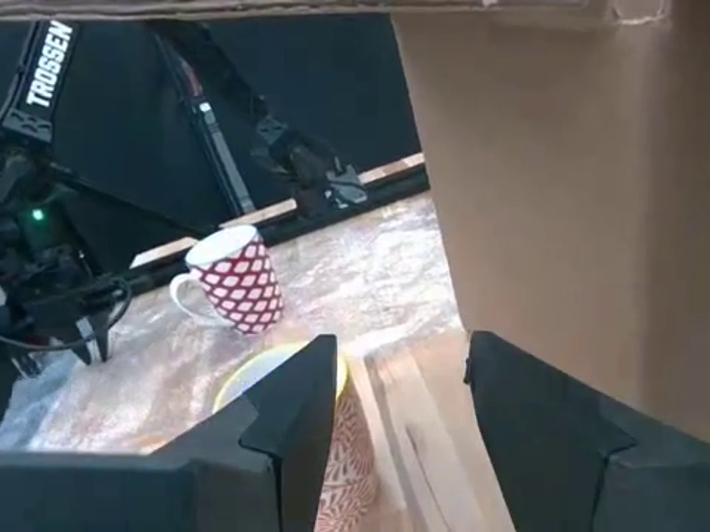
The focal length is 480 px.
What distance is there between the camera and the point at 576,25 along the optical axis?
0.111m

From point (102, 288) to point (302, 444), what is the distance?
58.4 cm

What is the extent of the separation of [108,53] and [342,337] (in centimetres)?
124.0

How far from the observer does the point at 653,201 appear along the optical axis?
0.358 feet

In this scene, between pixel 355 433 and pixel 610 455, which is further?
pixel 355 433

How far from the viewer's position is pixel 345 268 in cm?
62.1

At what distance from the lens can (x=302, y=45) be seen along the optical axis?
46.28 inches

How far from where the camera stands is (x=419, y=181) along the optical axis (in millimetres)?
773

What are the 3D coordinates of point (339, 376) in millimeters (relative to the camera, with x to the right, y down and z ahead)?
(-9, 64, 282)

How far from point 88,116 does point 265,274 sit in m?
1.135

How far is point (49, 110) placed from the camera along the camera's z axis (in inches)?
20.17

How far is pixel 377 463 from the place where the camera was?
1.164 ft

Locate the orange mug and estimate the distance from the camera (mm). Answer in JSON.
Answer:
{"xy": [349, 467], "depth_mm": 289}

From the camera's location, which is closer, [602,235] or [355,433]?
[602,235]

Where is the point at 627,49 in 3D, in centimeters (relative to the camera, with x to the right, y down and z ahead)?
(5.5, -4.4, 9.7)

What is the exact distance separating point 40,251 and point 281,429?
569 mm

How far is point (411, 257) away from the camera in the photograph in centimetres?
59.1

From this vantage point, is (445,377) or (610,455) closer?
(610,455)
